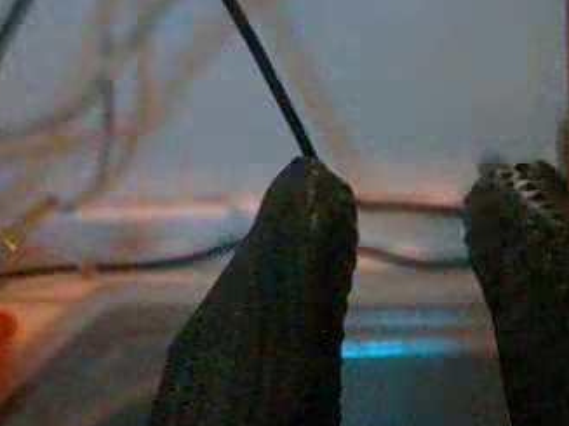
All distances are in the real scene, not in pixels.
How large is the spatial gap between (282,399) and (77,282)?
402 mm

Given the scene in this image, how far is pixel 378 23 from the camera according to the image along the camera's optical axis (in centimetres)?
37.0

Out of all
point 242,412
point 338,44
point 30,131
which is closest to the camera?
point 242,412

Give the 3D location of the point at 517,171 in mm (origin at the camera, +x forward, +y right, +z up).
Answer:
(98, 34, 6)

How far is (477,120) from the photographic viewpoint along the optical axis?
1.214 ft

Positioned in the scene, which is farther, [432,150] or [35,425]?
[432,150]

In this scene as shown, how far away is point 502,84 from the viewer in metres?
0.36

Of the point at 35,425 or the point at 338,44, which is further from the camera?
the point at 338,44

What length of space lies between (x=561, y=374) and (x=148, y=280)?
38.5 centimetres

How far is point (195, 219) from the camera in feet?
1.46

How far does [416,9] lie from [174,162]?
176 millimetres

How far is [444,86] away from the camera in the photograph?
369 mm

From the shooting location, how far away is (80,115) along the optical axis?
0.44 meters

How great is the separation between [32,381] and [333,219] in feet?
0.97

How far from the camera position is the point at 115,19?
40.7 cm

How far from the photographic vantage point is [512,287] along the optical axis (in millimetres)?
82

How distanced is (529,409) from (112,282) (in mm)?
387

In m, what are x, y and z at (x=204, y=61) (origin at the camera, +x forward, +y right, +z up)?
(0.407, -0.047, 0.089)

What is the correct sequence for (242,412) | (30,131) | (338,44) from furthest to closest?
(30,131), (338,44), (242,412)

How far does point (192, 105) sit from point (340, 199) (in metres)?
0.34

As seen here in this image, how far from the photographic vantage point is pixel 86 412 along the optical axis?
0.32 meters

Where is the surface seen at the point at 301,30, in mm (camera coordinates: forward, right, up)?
(384, 10, 103)

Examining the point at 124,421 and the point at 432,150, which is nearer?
the point at 124,421
